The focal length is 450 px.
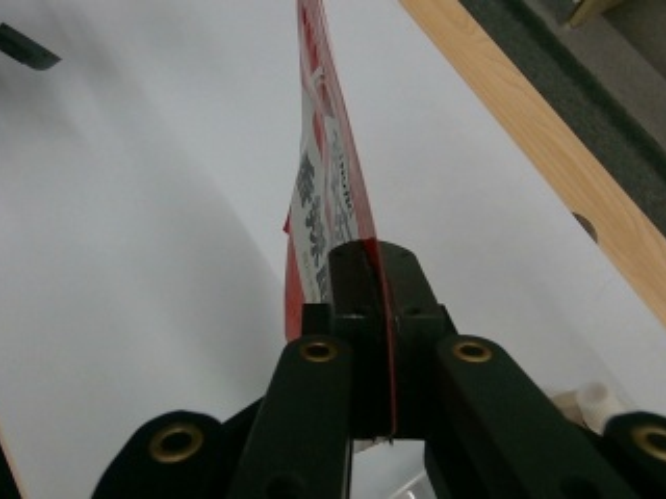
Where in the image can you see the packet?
(329, 188)

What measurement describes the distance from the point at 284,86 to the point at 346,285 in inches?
15.34

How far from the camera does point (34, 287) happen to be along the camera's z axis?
344 mm

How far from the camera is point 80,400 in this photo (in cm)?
32.1

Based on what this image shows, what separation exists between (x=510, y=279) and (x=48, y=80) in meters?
0.455

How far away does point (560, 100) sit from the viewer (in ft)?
4.266

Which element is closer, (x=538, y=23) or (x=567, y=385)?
(x=567, y=385)

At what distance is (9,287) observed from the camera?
341 mm

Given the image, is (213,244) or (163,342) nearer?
(163,342)

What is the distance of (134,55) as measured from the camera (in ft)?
1.413

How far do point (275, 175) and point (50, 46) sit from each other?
9.85 inches

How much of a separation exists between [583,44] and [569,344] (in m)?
1.355

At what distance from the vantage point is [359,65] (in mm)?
461

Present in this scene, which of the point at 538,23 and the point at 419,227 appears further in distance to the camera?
the point at 538,23

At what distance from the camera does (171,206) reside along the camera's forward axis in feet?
1.252

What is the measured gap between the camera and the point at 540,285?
401 millimetres

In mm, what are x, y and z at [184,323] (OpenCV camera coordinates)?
(-115, 57, 349)

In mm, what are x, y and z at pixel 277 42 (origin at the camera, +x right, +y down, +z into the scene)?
(-56, -211, 458)
